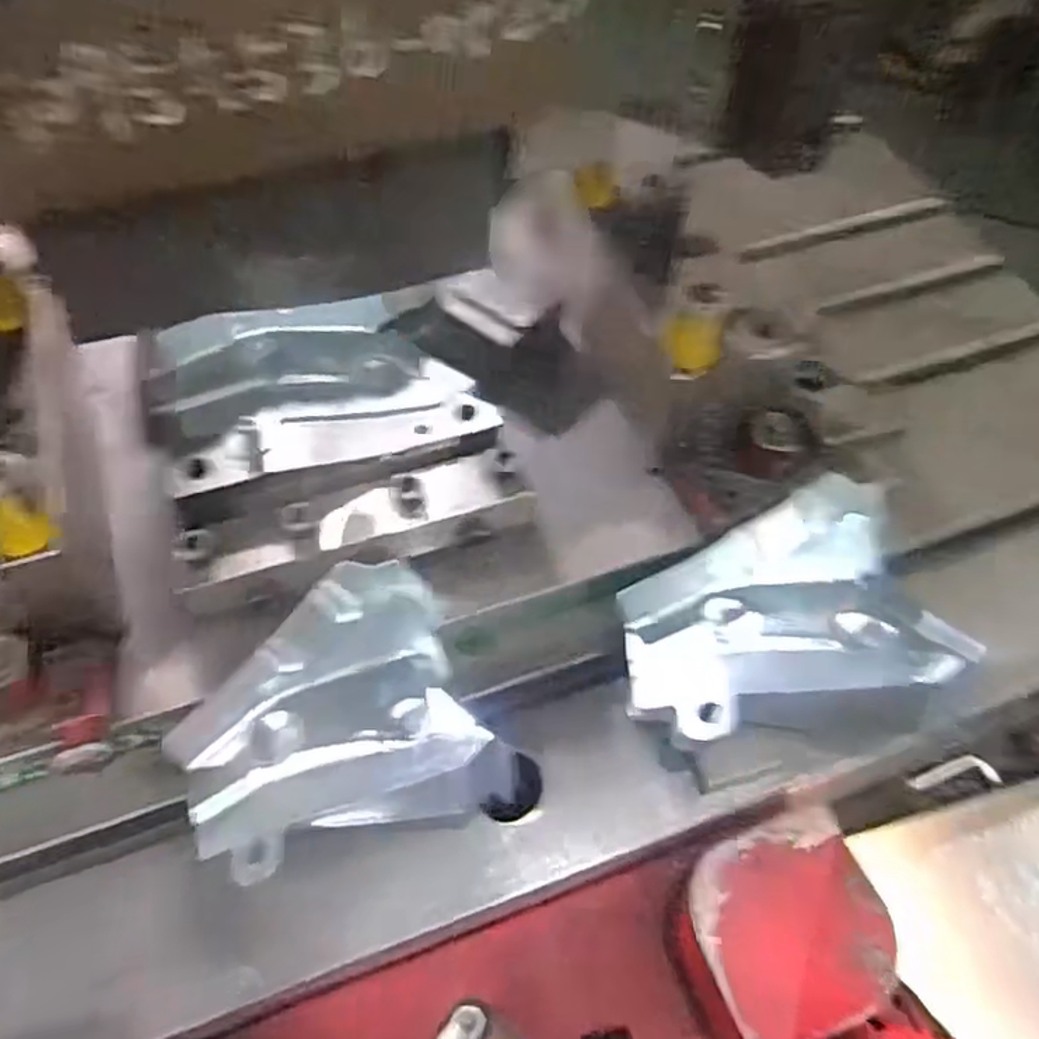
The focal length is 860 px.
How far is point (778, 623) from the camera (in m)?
0.569
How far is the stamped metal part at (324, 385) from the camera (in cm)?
67.5
